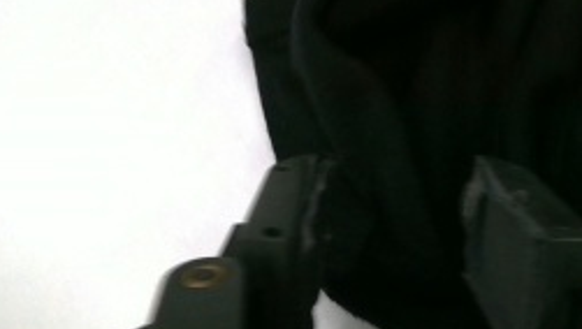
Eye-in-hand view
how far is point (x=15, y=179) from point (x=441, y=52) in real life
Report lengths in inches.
5.8 inches

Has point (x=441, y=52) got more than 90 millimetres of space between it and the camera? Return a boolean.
True

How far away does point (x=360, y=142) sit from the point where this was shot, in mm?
127 millimetres

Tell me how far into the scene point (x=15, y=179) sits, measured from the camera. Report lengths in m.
0.186 metres

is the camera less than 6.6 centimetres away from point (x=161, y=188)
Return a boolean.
False

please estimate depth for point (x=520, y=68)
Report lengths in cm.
12.7 centimetres

